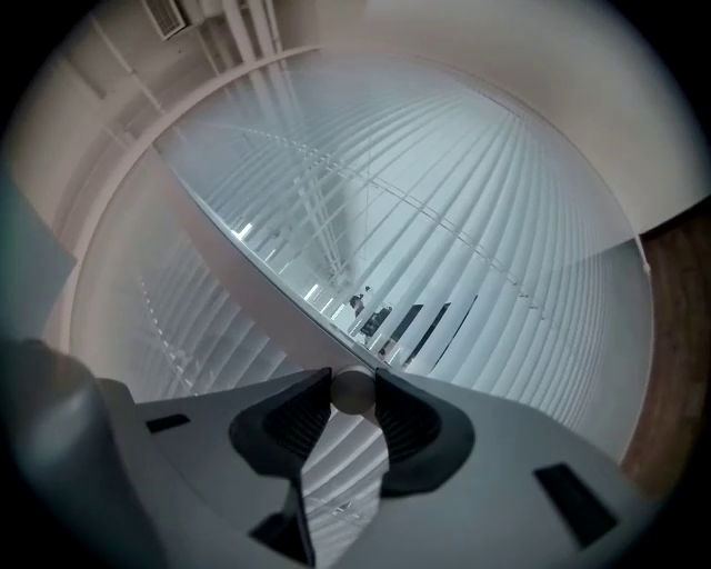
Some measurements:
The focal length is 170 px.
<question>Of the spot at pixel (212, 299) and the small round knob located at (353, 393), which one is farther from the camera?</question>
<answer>The spot at pixel (212, 299)</answer>
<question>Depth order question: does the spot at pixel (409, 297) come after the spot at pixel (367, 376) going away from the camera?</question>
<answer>Yes</answer>
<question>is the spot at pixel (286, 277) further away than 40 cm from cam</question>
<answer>No</answer>
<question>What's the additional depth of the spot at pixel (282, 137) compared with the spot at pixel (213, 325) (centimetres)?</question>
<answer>About 5 cm</answer>
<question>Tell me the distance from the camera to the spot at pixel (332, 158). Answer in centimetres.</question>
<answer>About 18 cm</answer>
